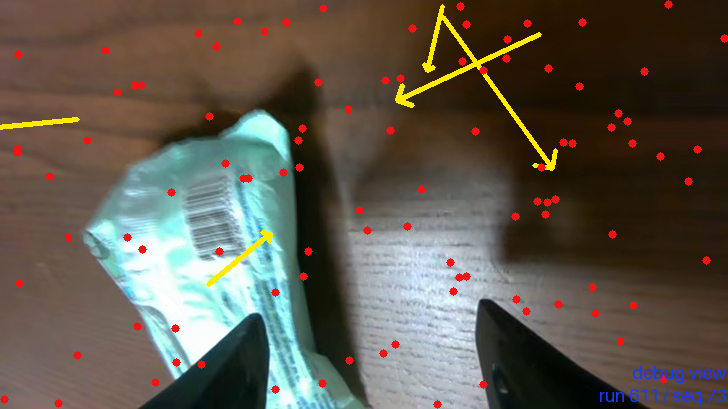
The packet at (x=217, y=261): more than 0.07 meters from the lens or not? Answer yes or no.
yes
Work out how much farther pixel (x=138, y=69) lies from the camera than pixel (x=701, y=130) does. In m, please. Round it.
0.05 meters
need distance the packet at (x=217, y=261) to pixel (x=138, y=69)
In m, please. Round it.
0.08 meters
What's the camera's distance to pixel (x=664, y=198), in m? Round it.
0.09 meters
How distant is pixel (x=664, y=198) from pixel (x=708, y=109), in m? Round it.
0.02 meters
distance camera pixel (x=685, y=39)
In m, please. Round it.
0.07 meters
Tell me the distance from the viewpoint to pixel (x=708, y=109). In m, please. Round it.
0.08 meters
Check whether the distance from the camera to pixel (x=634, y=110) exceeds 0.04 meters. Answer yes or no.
yes
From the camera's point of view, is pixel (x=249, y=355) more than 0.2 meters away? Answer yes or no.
no
